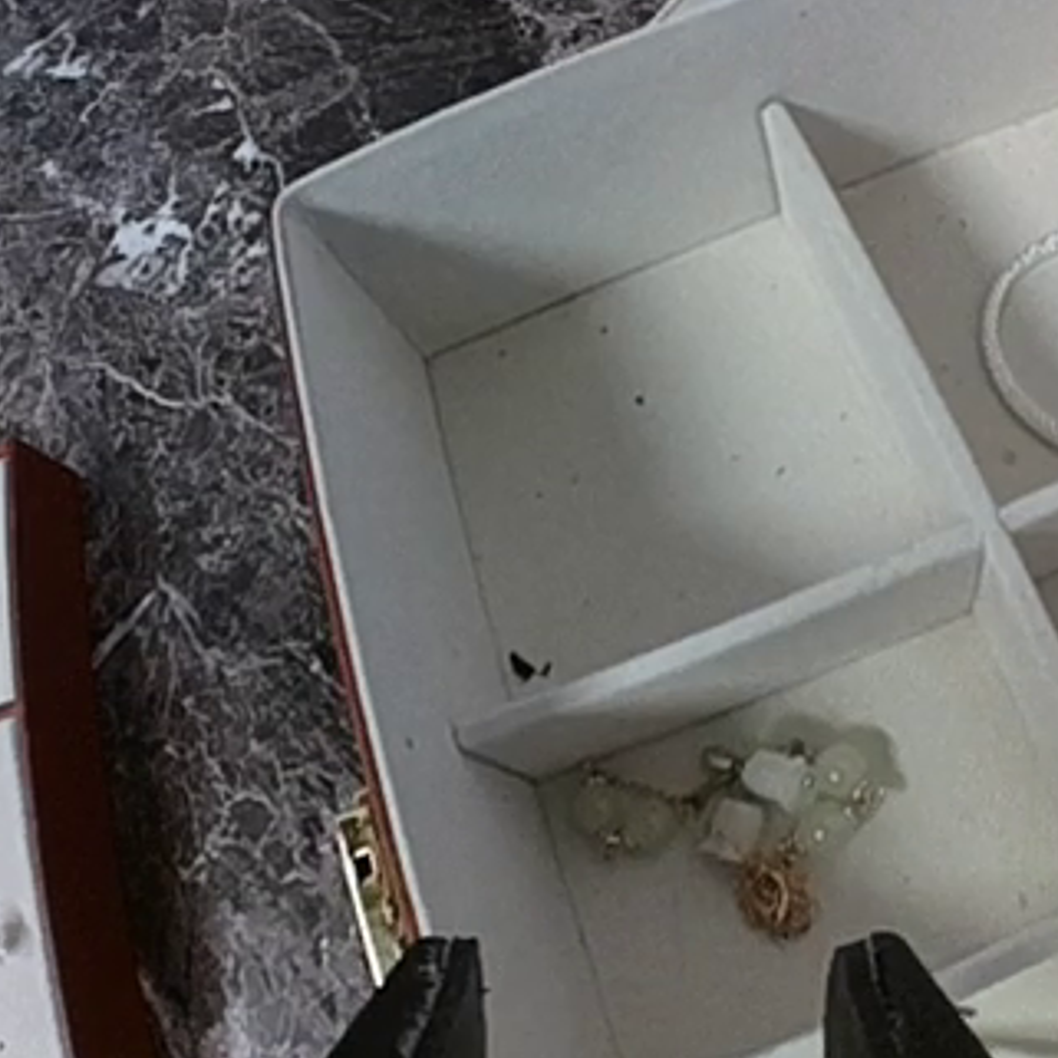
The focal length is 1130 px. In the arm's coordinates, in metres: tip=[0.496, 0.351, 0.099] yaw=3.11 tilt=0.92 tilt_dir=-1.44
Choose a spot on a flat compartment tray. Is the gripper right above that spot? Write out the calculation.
Flat compartment tray: pixel (51, 710)
Going straight down, the gripper lands at: (763, 965)
Gap right in the picture ≈ -0.137 m
Gap up in the picture ≈ 0.040 m
Picture right, in the arm's axes = (cos(yaw), sin(yaw)) = (cos(3.11), sin(3.11)) = (-1.000, 0.032)
Picture up, in the arm's axes = (-sin(yaw), cos(yaw)) = (-0.032, -1.000)
Move = gap right * picture right + gap up * picture up = -0.137 * (-1.000, 0.032) + 0.040 * (-0.032, -1.000) = (0.136, -0.044) m
New position = tip + move = (0.496, 0.351) + (0.136, -0.044) = (0.632, 0.307) m
Length of the move = sqrt(0.136^2 + (-0.044)^2) = 0.143 m
Lined up (within 0.02 m)? 0.143 >= 0.02, so no
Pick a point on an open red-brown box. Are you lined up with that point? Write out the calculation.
Open red-brown box: pixel (360, 608)
Going straight down, the gripper lands at: (763, 965)
Gap right in the picture ≈ -0.043 m
Gap up in the picture ≈ 0.045 m
Picture right, in the arm's axes = (cos(yaw), sin(yaw)) = (cos(3.11), sin(3.11)) = (-1.000, 0.032)
Picture up, in the arm's axes = (-sin(yaw), cos(yaw)) = (-0.032, -1.000)
Move = gap right * picture right + gap up * picture up = -0.043 * (-1.000, 0.032) + 0.045 * (-0.032, -1.000) = (0.042, -0.046) m
New position = tip + move = (0.496, 0.351) + (0.042, -0.046) = (0.538, 0.305) m
Length of the move = sqrt(0.042^2 + (-0.046)^2) = 0.062 m
Lined up (within 0.02 m)? 0.062 >= 0.02, so no
